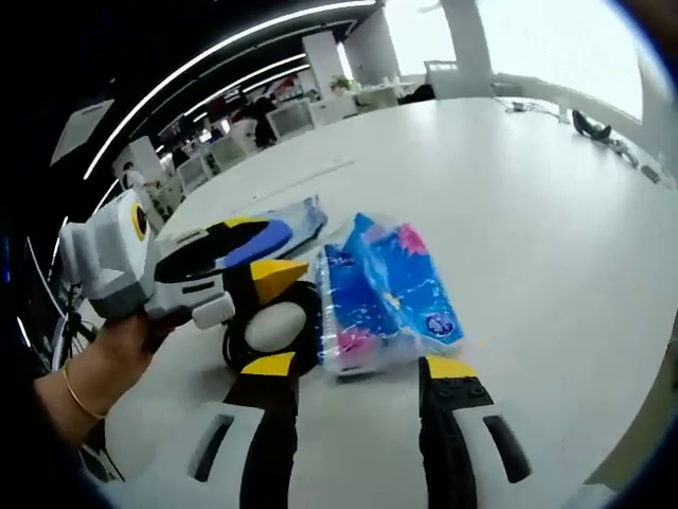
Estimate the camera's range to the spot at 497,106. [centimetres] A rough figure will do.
65 cm
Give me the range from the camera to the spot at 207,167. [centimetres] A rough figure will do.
240 cm
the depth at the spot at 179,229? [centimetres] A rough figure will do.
52 cm
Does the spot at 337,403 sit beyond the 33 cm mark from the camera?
No
